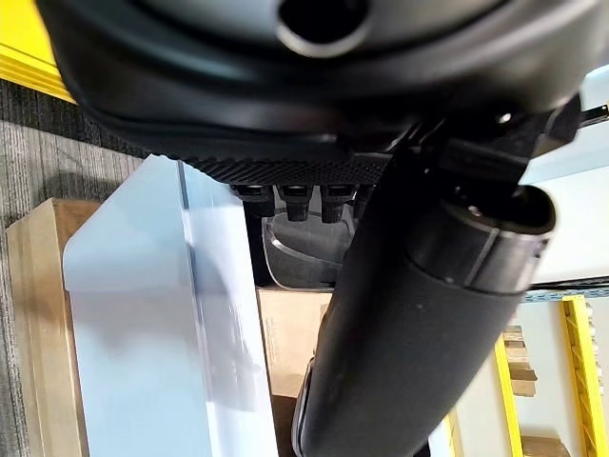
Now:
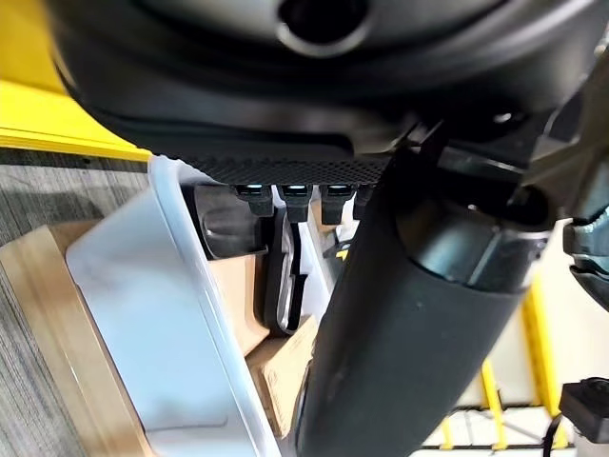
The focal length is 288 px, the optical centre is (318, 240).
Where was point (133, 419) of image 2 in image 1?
out of view
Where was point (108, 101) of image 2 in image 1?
on the gripper
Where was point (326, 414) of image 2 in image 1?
on the gripper
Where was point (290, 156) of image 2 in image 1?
on the gripper
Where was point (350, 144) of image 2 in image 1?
on the gripper
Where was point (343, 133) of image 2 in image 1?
on the gripper
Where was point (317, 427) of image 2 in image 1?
on the gripper
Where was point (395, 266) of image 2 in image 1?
on the gripper
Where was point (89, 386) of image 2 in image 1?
[57, 455]
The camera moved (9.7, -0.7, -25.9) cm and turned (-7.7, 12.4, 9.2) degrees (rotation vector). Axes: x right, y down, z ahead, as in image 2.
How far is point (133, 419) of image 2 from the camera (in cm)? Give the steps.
Match in image 1: out of view, so can't triangulate
Depth: about 57.1 cm
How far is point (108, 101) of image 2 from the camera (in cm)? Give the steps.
Match in image 1: it moves with the camera, so can't triangulate
Depth: about 5.5 cm
